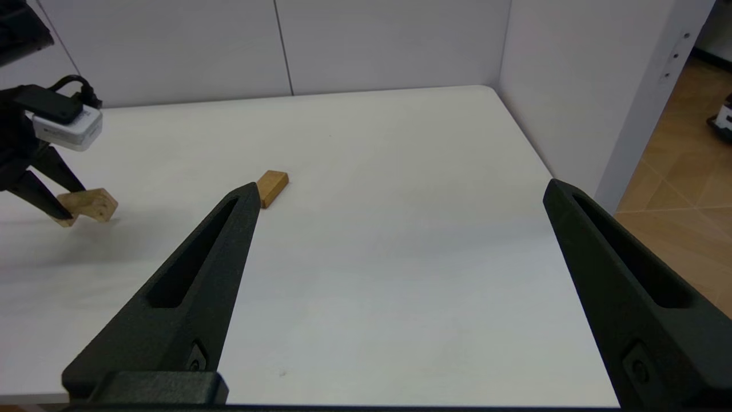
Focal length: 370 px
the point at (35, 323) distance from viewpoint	0.326 m
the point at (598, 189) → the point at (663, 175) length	2.069 m
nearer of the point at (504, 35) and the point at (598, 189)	the point at (598, 189)
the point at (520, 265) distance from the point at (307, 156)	0.320 m
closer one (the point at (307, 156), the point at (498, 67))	the point at (307, 156)
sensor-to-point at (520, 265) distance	0.339 m
